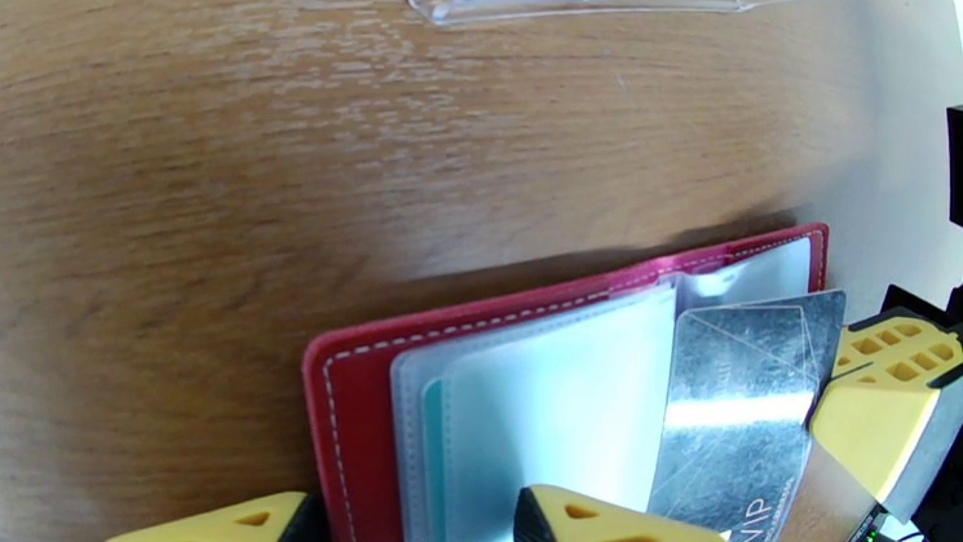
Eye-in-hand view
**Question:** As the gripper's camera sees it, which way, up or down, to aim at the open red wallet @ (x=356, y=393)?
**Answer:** Up, toward the open red wallet @ (x=356, y=393).

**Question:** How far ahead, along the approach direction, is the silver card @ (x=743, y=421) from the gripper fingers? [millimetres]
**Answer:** 16 mm.

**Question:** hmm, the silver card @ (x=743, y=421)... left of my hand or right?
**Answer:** The answer is right.

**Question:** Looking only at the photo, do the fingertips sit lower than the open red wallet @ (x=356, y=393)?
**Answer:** Yes.

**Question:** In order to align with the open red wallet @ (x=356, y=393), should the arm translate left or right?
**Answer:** My answer: left.

